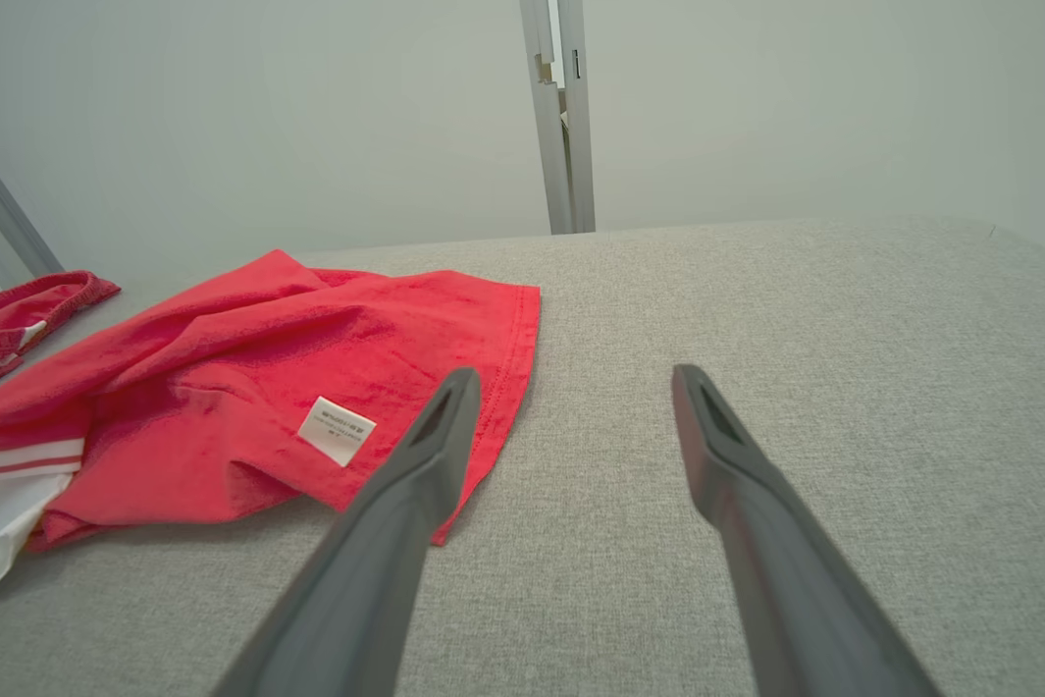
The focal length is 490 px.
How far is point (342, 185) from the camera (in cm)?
77.4
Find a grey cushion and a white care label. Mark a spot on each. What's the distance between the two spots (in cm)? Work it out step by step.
Grey cushion: pixel (953, 384), depth ≈ 26.0 cm
White care label: pixel (338, 428), depth ≈ 20.8 cm
Difference in the image plane ≈ 31.0 cm
Depth difference = 26.0 − 20.8 = 5.2 cm
Straight-line distance = √(difference in the image plane² + depth difference²) = √(31.0² + 5.2²) = 31.4 cm
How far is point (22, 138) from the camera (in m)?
0.755
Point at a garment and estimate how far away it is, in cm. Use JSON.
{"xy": [172, 401], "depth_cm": 24.9}
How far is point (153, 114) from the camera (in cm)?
72.6
